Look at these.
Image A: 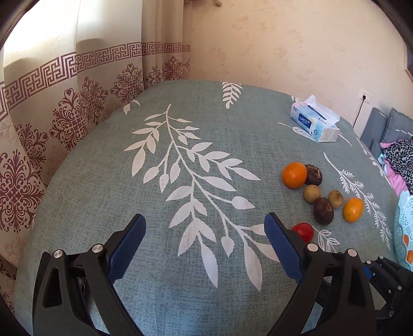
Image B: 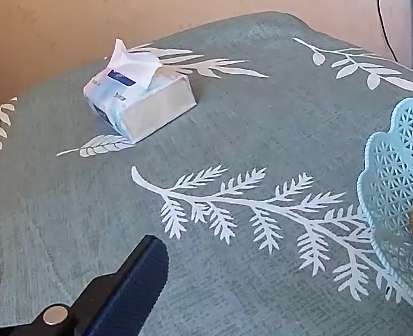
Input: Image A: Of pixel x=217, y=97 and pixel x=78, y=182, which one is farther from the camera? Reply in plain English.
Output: Pixel x=217, y=97 is more distant.
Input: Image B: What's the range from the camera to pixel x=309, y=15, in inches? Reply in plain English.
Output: It's 48.6 in away.
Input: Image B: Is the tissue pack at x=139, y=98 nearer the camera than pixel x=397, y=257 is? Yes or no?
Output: No.
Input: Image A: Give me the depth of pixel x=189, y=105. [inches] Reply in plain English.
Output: Estimated at 14.3 in.
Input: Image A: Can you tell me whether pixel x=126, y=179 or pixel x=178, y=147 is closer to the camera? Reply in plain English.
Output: Going with pixel x=126, y=179.
